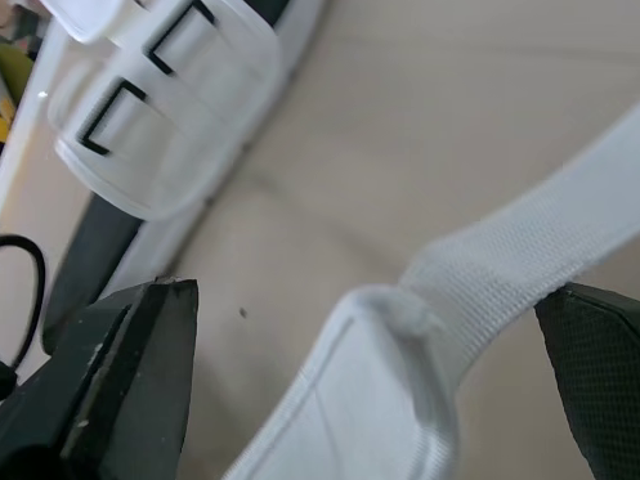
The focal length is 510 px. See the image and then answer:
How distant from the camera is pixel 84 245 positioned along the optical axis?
27.4 centimetres

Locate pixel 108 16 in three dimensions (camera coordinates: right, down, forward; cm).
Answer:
(-11.0, -11.6, 25.8)

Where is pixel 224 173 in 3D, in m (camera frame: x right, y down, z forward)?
(-0.045, -0.031, 0.235)

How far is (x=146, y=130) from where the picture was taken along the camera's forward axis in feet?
0.69

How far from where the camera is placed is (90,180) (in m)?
0.20

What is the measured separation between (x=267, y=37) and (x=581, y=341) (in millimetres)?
177

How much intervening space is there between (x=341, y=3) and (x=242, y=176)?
0.308 feet

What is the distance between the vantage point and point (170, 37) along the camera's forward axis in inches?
7.97

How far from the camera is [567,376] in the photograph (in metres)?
0.09

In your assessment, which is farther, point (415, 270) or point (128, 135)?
point (128, 135)

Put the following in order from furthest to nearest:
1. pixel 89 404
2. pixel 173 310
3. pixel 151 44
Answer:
pixel 151 44 > pixel 173 310 > pixel 89 404

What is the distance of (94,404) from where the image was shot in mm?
58

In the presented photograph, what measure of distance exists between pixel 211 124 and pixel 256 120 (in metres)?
0.02

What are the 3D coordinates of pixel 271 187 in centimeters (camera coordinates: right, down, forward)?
(-2.3, -2.4, 23.3)

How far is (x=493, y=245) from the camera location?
0.10 meters

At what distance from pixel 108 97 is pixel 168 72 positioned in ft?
0.09

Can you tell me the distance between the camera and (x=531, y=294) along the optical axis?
0.09m

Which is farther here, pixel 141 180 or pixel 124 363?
pixel 141 180

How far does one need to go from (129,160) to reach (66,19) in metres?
0.12

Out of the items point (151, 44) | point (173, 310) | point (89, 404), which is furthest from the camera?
point (151, 44)

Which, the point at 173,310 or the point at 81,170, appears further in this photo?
the point at 81,170

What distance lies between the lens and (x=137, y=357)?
6.6 centimetres

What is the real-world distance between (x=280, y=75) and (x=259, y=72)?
0.54 inches
